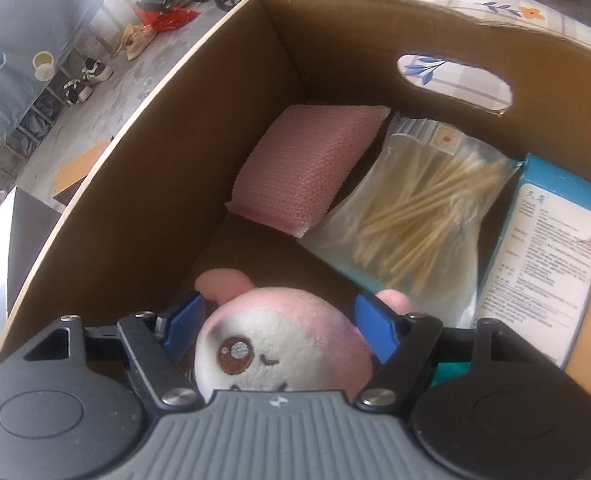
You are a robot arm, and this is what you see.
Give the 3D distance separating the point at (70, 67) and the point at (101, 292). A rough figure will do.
The Euclidean distance from the point at (70, 67) to the point at (101, 292) measures 83 inches.
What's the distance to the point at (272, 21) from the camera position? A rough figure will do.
Along the camera's viewing axis, the point at (272, 21) is 9 inches out.
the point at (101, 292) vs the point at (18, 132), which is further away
Of the pair the point at (101, 292) and the point at (18, 132), the one farther out is the point at (18, 132).
